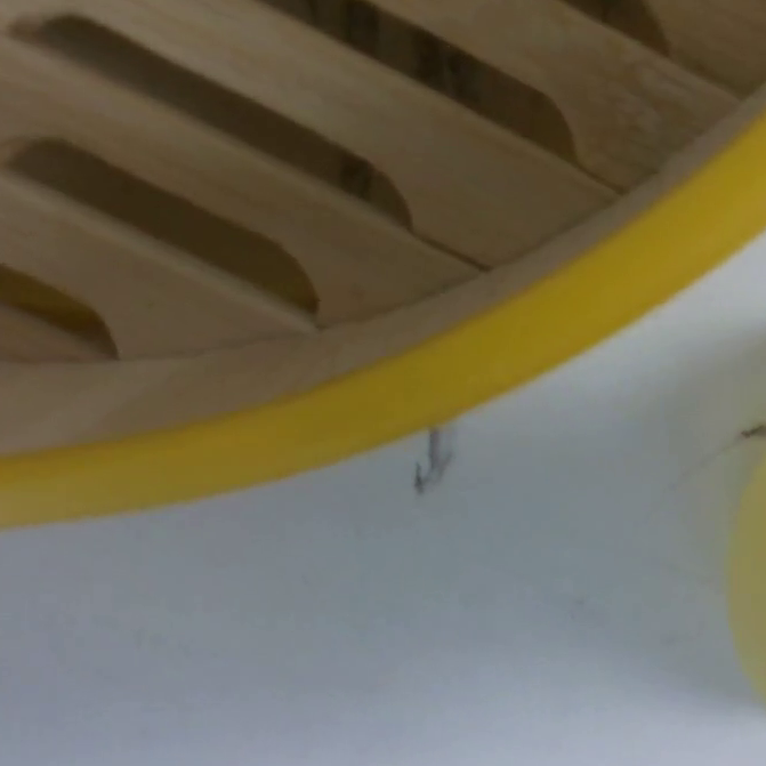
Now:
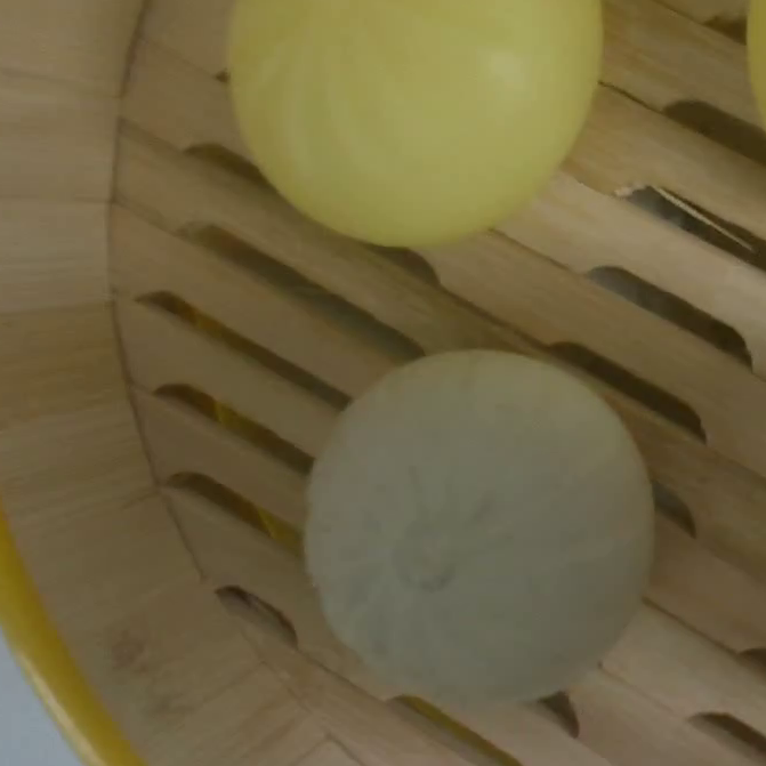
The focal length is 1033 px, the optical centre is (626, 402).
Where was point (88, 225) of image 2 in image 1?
out of view
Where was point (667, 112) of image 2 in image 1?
out of view
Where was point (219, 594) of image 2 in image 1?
out of view
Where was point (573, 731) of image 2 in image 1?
out of view
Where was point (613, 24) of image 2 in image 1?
out of view
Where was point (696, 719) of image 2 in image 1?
[15, 31]
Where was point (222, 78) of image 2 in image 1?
out of view
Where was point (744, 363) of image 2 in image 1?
out of view
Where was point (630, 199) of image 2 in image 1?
out of view
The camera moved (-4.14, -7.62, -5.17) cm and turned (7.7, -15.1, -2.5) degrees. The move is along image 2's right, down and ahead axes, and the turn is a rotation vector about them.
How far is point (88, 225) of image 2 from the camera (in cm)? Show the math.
Match in image 1: out of view, so can't triangulate
Estimated depth: about 18.4 cm
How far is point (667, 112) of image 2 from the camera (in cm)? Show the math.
Match in image 1: out of view, so can't triangulate
Estimated depth: about 15.5 cm
